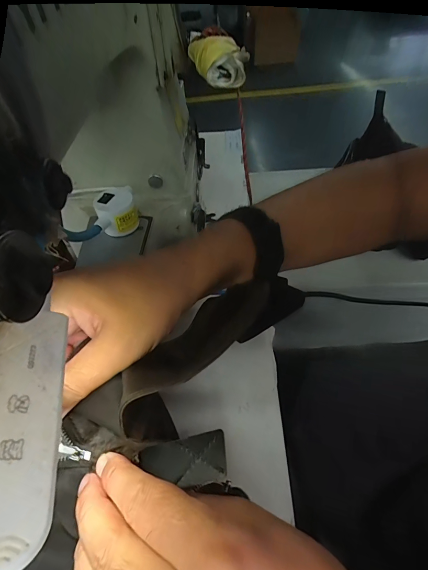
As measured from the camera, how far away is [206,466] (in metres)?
0.170

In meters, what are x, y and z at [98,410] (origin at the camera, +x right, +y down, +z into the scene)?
(-0.069, 0.075, 0.194)

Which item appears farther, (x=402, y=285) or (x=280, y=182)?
(x=280, y=182)

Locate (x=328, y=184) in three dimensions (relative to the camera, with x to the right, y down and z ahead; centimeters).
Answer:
(10.3, -9.0, 29.1)

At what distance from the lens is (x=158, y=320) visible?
0.200 m

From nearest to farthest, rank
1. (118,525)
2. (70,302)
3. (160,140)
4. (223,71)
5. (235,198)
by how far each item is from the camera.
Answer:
(118,525)
(70,302)
(223,71)
(160,140)
(235,198)

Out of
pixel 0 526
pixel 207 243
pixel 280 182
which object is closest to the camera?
pixel 0 526

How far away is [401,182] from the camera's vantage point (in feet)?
0.935

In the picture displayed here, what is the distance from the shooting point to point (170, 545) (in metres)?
0.129

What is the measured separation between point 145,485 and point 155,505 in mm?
12

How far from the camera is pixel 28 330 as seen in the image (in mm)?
115

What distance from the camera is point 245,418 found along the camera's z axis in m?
0.336

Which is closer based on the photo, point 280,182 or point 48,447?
point 48,447

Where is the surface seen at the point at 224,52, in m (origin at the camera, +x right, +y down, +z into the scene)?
(0.008, -0.178, 0.249)

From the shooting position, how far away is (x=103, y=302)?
19.0 cm

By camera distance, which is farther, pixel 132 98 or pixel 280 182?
pixel 280 182

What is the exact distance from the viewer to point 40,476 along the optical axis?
0.093m

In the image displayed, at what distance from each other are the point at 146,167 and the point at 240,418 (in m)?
0.271

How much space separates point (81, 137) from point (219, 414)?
0.987 feet

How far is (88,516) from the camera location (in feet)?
0.508

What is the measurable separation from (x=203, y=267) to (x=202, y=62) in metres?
0.173

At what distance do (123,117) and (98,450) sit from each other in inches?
10.12

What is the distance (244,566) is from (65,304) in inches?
5.87
